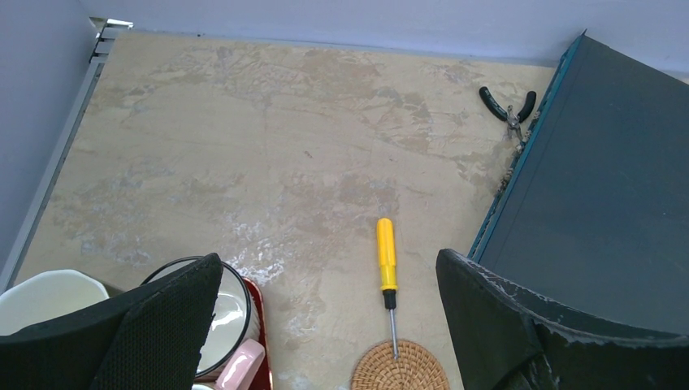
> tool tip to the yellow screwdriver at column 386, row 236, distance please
10 inches
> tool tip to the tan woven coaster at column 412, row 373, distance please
10 inches
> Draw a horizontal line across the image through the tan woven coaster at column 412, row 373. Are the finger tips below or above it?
above
